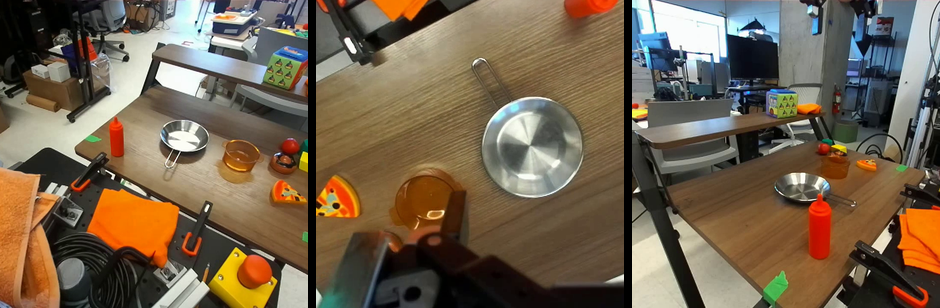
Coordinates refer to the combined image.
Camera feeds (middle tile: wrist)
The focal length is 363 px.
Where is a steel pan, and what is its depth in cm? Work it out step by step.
Position in the image: (532, 146)
Opposite edges: (484, 130), (575, 120)
Size in pixels = sqrt((575 - 484)**2 + (130 - 120)**2) = 92 px
Actual size ~ 12.1 cm
Distance = focal length * actual size / size in pixels = 363 * 12.1 / 92 = 47.7 cm
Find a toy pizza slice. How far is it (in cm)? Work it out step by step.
Position in the image: (338, 198)
Opposite edges: (333, 217), (336, 175)
Size in pixels = sqrt((336 - 333)**2 + (217 - 175)**2) = 42 px
Actual size ~ 5.9 cm
Distance = focal length * actual size / size in pixels = 363 * 5.9 / 42 = 51.0 cm
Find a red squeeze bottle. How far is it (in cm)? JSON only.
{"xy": [590, 0], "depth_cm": 37.3}
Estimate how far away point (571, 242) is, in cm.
54.8
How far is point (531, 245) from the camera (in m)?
0.55
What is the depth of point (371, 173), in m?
0.51
